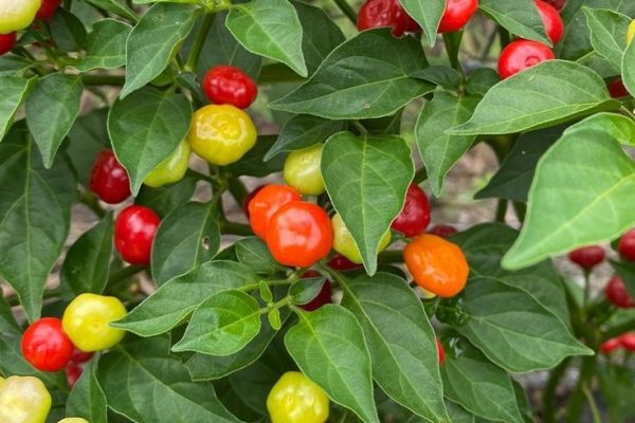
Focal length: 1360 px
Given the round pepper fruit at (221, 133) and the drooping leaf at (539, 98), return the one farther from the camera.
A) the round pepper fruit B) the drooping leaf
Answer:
A
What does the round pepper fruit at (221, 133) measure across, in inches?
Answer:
0.8 in
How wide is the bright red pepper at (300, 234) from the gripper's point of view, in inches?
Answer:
0.8 in
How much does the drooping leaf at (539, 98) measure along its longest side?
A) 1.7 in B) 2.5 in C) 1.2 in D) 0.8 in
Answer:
A
